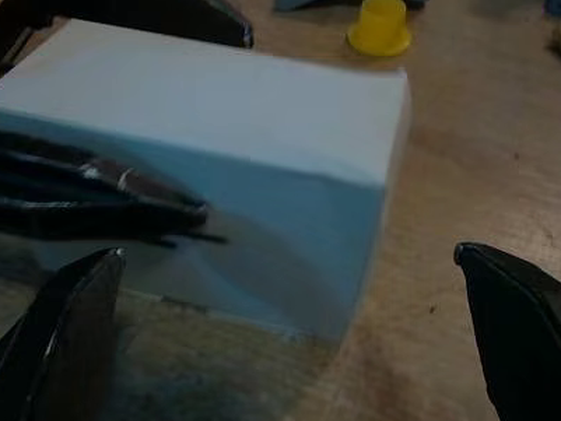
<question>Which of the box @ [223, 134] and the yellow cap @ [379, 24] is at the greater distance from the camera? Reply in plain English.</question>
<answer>Of the box @ [223, 134] and the yellow cap @ [379, 24], the more remote from the camera is the yellow cap.</answer>
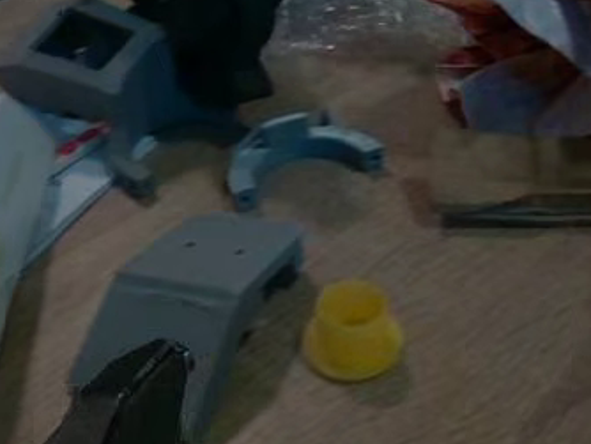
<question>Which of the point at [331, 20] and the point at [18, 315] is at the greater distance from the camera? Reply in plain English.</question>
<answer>Of the point at [331, 20] and the point at [18, 315], the more remote from the camera is the point at [331, 20].</answer>
